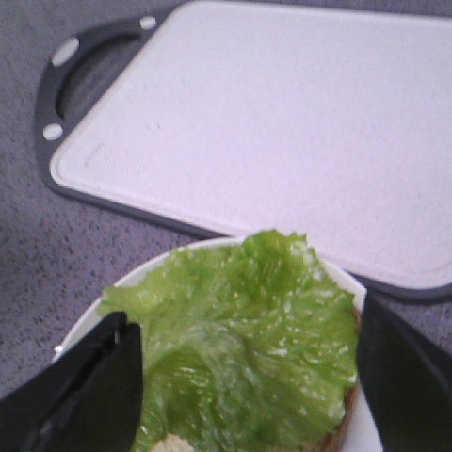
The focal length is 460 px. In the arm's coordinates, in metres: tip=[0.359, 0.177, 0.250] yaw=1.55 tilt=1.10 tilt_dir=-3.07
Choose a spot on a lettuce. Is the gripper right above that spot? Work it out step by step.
Lettuce: at (240, 353)
Spot straight below the gripper: (290, 447)
Offset right in the picture ≈ -0.018 m
Offset up in the picture ≈ 0.035 m
Picture right, in the arm's axes = (cos(yaw), sin(yaw)) = (cos(1.55), sin(1.55)) = (0.021, 1.000)
Picture up, in the arm's axes = (-sin(yaw), cos(yaw)) = (-1.000, 0.021)
Move = offset right × picture right + offset up × picture up = -0.018 × (0.021, 1.000) + 0.035 × (-1.000, 0.021) = (-0.035, -0.017) m
Goal = tip + move = (0.359, 0.177) + (-0.035, -0.017) = (0.324, 0.160) m
Length of the move = √((-0.035)² + (-0.017)²) = 0.039 m
Lined up (within 0.02 m)? 0.039 ≥ 0.02, so no
